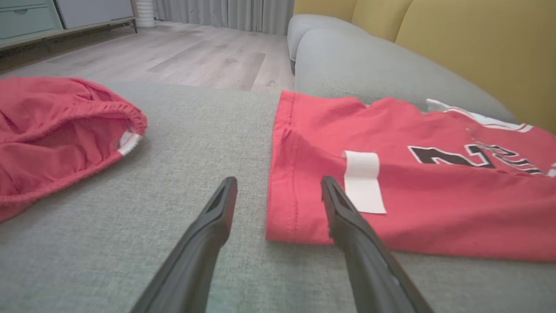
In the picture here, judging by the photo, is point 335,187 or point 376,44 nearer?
point 335,187

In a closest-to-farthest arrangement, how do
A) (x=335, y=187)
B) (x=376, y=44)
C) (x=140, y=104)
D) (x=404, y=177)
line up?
(x=335, y=187), (x=404, y=177), (x=140, y=104), (x=376, y=44)

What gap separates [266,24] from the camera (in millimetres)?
3062

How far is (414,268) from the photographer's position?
0.411ft

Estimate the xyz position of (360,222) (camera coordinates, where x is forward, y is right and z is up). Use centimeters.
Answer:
(7.7, 3.0, -2.0)

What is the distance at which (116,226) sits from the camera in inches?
5.09

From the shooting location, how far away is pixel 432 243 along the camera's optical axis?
0.129 metres

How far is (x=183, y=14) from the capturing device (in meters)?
3.036

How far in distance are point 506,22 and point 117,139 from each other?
3.509 ft

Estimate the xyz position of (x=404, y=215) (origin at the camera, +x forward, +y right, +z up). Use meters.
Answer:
(0.144, 0.086, -0.034)

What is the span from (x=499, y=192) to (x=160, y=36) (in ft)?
9.554

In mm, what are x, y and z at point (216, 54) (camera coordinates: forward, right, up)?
(1875, -544, 997)

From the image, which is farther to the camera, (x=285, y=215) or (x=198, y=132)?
(x=198, y=132)

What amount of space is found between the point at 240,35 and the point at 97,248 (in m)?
3.119

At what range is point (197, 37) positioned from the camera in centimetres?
236.5

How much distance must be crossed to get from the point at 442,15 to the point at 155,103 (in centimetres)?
127.8

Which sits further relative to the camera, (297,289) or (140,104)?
(140,104)

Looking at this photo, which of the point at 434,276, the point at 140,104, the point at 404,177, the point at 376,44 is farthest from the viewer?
the point at 376,44

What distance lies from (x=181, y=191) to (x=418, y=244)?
0.531ft

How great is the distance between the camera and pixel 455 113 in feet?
0.978

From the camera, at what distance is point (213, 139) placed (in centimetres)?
20.6

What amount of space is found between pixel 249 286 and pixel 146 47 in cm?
234.9

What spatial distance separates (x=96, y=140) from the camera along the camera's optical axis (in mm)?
168
